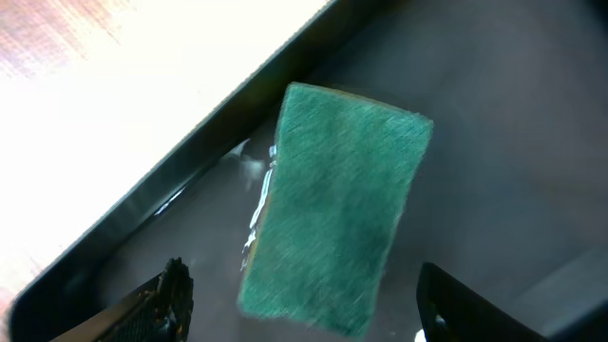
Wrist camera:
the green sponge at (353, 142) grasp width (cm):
4.8
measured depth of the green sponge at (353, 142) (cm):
11.0
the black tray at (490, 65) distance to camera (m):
0.131
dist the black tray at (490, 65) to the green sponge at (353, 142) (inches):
2.9
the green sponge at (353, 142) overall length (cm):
9.0
